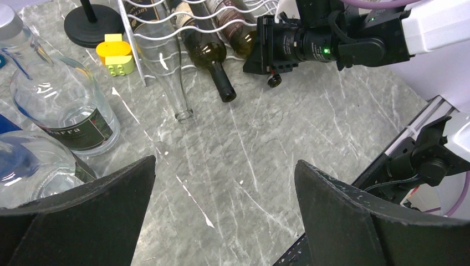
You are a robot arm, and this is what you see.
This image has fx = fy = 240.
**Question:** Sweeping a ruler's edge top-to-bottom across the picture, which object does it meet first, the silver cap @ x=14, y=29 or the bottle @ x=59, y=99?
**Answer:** the silver cap

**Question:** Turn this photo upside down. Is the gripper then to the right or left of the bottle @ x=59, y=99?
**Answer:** left

